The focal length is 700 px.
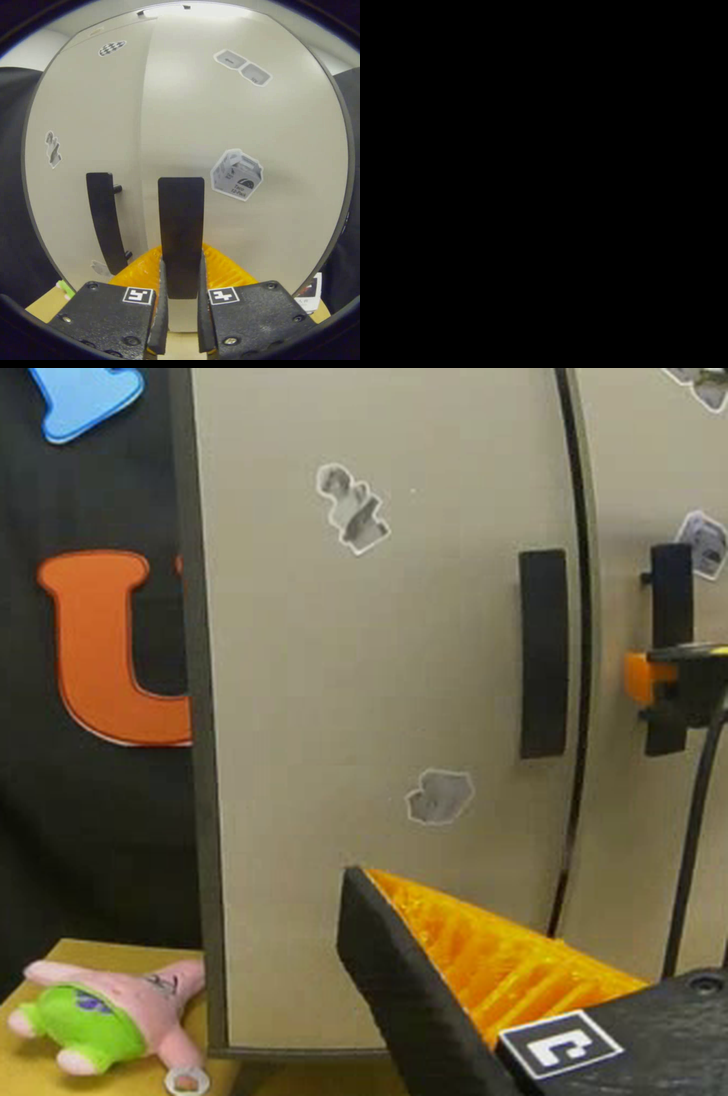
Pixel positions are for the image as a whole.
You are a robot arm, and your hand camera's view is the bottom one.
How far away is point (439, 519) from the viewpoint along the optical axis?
0.43 metres

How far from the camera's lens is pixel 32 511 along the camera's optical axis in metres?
0.81

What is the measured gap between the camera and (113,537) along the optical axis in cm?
83.5

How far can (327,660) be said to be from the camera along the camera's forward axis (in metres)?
0.45

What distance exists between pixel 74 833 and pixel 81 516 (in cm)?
52.6

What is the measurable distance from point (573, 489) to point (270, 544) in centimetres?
21.0

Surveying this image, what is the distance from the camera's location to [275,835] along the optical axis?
1.611 ft

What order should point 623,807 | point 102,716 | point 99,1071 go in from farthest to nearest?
1. point 102,716
2. point 99,1071
3. point 623,807

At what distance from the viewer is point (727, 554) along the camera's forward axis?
45.4 centimetres

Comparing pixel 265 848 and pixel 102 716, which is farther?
pixel 102 716

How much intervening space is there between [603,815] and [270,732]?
0.26 m

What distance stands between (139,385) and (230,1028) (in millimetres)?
877

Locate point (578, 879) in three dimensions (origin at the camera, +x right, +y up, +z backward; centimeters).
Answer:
(17.0, -13.4, -51.6)

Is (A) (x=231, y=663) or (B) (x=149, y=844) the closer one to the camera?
(A) (x=231, y=663)

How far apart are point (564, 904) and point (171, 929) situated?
2.271 ft

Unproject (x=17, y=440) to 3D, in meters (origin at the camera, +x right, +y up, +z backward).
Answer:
(-0.463, 0.447, -0.775)

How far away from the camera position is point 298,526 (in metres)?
0.42

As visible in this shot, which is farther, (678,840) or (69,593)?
(69,593)

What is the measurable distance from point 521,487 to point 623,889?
35.6 cm

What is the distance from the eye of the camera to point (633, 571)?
1.465ft

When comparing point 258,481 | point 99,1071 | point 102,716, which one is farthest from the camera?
point 102,716

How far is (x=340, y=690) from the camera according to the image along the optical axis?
456 mm

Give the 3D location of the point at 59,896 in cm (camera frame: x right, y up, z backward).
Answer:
(-44.9, -31.1, -98.3)
